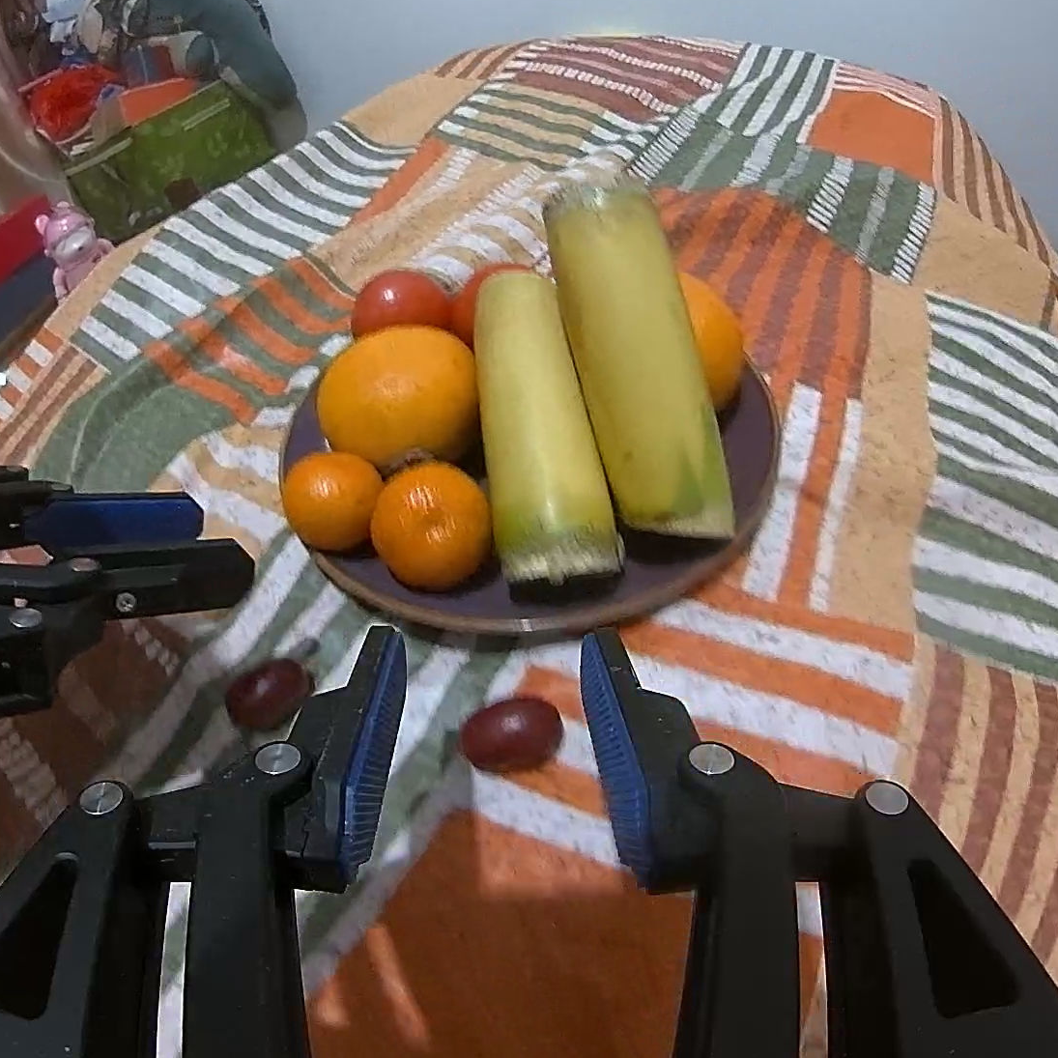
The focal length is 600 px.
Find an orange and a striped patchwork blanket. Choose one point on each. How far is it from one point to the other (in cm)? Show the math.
Orange: pixel (433, 509), depth ≈ 17.0 cm
Striped patchwork blanket: pixel (958, 605), depth ≈ 16.0 cm
Difference across the image ≈ 18.4 cm
Depth difference = 17.0 - 16.0 = 1.0 cm
Total distance = √(difference across the image² + depth difference²) = √(18.4² + 1.0²) = 18.4 cm
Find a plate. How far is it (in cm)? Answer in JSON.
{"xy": [663, 565], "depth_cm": 17.2}
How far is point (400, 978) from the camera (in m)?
0.107
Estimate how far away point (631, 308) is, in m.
0.159
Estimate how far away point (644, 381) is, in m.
0.159
